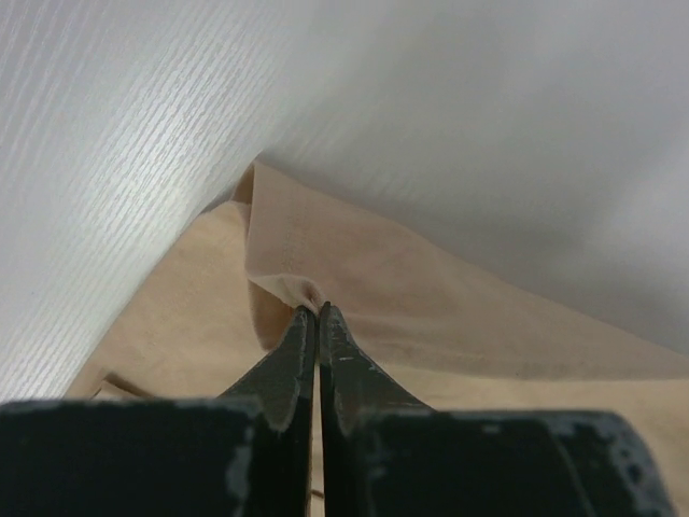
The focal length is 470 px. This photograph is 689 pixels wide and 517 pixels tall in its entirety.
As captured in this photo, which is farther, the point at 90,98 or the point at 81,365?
the point at 81,365

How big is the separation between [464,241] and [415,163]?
0.155 ft

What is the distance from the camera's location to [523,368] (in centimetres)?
24.5

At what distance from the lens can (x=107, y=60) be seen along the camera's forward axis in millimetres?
183

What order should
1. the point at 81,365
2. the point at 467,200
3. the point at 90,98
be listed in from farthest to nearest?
the point at 81,365, the point at 467,200, the point at 90,98

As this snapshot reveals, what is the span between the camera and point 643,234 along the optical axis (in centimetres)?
23.6

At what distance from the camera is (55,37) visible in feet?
0.583

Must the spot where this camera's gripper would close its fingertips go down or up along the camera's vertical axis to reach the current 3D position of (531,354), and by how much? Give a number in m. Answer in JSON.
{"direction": "down", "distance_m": 0.031}

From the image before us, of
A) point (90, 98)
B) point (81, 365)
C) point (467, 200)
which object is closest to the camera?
point (90, 98)

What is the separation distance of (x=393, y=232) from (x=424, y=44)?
8.0 cm

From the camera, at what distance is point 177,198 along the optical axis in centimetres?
20.8

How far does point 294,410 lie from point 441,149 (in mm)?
163

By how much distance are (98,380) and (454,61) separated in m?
0.233

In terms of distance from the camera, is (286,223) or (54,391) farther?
(54,391)

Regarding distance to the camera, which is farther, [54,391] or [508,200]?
[54,391]

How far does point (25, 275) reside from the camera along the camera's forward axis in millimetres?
217

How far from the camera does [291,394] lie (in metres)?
0.080

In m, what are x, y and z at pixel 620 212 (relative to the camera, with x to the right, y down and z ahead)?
(0.133, -0.022, 0.230)

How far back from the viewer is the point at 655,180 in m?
0.225

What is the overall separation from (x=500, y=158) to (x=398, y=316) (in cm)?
8.6

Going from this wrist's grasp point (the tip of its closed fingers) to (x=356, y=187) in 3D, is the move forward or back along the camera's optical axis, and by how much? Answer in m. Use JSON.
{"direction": "forward", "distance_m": 0.064}

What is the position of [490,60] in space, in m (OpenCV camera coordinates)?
(0.061, -0.082, 0.196)

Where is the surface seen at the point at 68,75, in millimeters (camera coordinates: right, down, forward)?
(-112, -74, 184)

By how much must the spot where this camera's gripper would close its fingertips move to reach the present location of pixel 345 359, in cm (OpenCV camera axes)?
(0.8, 0.2, -5.0)

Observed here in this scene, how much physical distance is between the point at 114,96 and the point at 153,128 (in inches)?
0.76

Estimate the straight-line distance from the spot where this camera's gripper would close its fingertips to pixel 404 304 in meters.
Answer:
0.085

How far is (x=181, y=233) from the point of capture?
21.6 centimetres
